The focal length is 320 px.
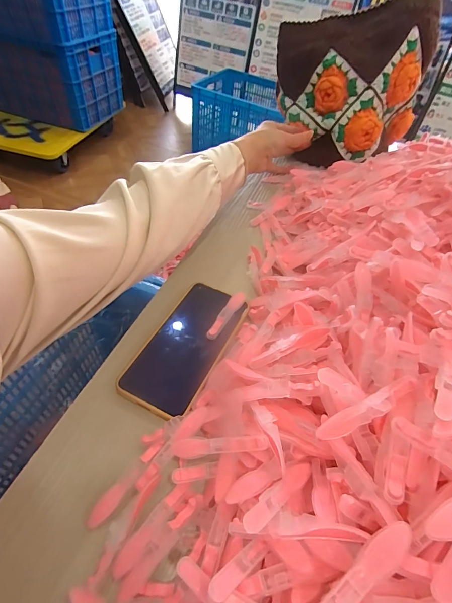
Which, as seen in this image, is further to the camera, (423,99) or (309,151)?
(423,99)

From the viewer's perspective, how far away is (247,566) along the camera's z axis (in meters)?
0.173

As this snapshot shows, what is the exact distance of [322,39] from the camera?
536mm

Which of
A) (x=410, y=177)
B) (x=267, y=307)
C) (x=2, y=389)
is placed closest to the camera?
(x=267, y=307)

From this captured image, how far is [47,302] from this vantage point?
255mm

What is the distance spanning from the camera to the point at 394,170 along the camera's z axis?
44.6cm

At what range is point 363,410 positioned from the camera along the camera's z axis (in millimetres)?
209

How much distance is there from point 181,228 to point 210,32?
2.515 meters

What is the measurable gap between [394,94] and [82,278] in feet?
1.894

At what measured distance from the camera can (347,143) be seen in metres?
0.571

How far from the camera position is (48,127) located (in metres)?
1.832

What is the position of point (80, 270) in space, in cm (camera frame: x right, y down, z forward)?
(-12.1, -2.5, 26.7)

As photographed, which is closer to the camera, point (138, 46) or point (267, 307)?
point (267, 307)

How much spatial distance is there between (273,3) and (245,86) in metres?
0.467

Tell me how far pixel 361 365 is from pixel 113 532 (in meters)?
0.224

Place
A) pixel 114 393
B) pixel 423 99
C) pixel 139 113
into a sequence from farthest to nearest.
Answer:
pixel 139 113 → pixel 423 99 → pixel 114 393

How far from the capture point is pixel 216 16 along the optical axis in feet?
7.131

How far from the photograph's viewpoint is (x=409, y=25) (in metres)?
0.500

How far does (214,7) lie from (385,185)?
2444 millimetres

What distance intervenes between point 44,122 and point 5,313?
6.903 feet

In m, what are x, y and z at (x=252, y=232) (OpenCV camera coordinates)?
(0.040, -0.101, 0.484)

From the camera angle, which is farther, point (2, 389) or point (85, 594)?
point (2, 389)

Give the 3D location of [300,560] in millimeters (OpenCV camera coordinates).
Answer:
(41, 144, 172)
